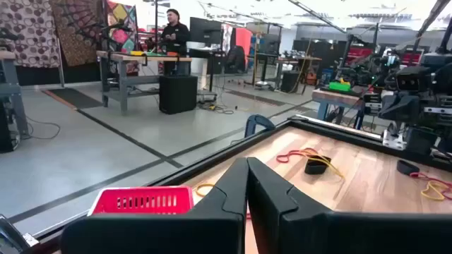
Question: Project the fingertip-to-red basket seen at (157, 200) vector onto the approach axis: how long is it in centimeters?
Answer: 14.9

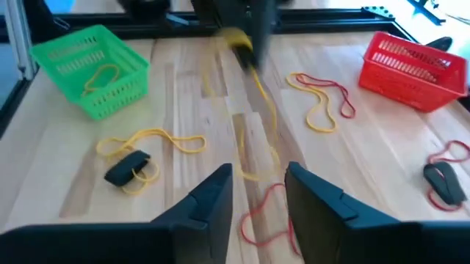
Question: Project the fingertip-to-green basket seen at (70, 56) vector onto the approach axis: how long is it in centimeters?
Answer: 30.7

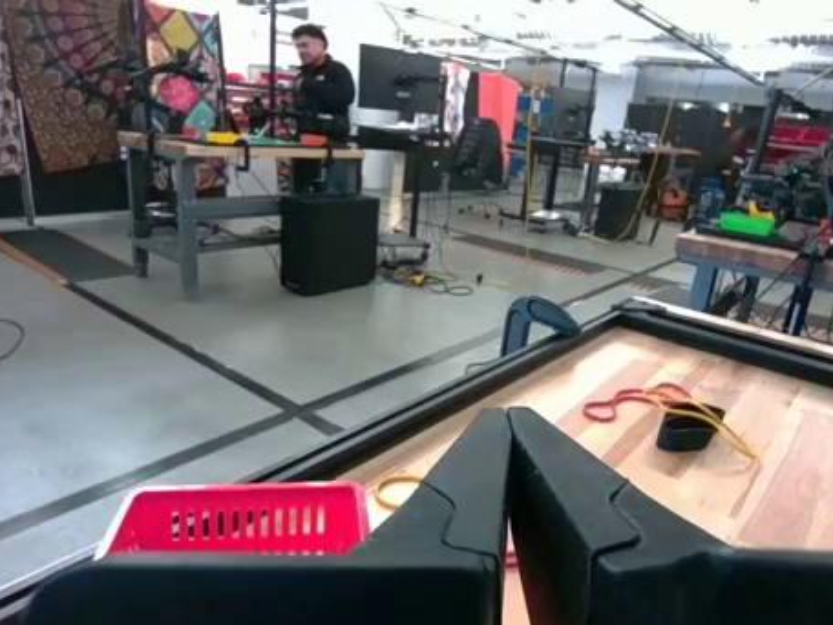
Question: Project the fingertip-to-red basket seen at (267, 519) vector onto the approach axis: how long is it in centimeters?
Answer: 14.8

